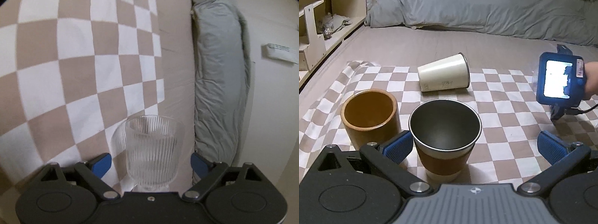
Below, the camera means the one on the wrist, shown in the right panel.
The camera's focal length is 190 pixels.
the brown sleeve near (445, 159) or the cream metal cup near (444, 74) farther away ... cream metal cup
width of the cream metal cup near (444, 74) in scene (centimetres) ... 6.8
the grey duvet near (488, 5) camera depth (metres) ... 1.006
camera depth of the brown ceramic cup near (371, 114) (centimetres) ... 22.1
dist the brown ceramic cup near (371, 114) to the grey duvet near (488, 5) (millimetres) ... 962
